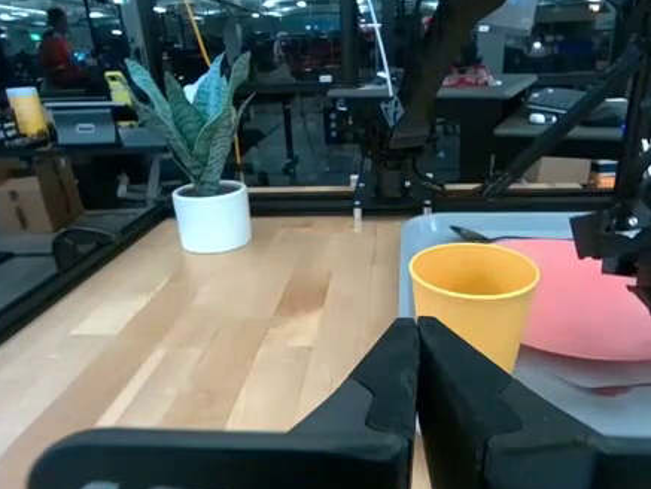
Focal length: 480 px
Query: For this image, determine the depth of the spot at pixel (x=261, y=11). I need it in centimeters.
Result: around 314.1 cm
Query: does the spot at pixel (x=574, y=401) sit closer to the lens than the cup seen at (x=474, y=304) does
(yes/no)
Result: no
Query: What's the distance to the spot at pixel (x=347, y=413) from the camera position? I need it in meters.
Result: around 0.062 m
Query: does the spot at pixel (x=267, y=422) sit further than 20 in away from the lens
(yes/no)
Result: no
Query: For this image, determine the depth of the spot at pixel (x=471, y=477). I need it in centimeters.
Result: around 6.3 cm
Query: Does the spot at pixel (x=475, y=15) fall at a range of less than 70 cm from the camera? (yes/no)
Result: yes
